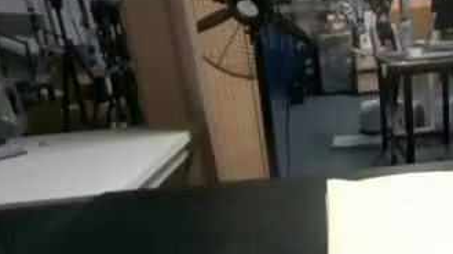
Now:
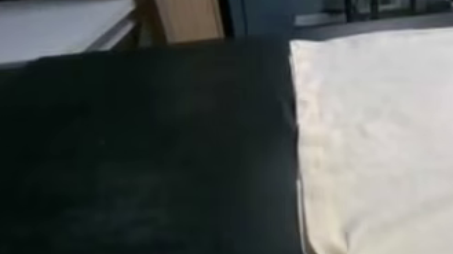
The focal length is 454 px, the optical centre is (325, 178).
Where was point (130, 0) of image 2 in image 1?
[186, 133]
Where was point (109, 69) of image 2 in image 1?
[166, 207]
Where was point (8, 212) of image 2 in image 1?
out of view
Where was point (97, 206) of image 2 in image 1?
out of view
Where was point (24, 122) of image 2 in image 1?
out of view
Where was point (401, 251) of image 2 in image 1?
out of view
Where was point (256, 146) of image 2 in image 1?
out of view
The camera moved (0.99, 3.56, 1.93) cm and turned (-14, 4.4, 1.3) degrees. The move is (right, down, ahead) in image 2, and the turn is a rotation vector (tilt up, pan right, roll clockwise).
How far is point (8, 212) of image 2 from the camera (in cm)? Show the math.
In image 1: out of view, so can't triangulate
Estimated depth ≈ 31.5 cm
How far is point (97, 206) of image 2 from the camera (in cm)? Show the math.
In image 1: out of view, so can't triangulate
Estimated depth ≈ 31.3 cm
